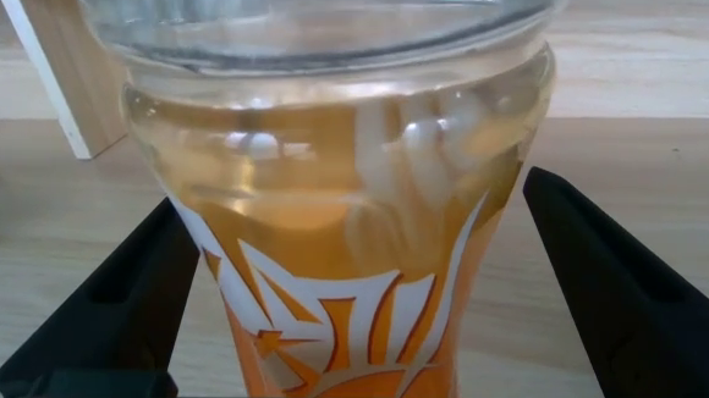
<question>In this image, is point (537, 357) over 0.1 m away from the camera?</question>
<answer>yes</answer>
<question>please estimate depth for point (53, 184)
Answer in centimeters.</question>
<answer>33.9 cm</answer>
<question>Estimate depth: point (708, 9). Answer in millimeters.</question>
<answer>348 mm</answer>
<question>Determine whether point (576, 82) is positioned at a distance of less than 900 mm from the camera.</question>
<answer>yes</answer>
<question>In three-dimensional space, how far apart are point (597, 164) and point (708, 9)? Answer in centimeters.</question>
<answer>16.7 cm</answer>
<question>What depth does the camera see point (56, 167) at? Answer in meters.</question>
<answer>0.365 m</answer>
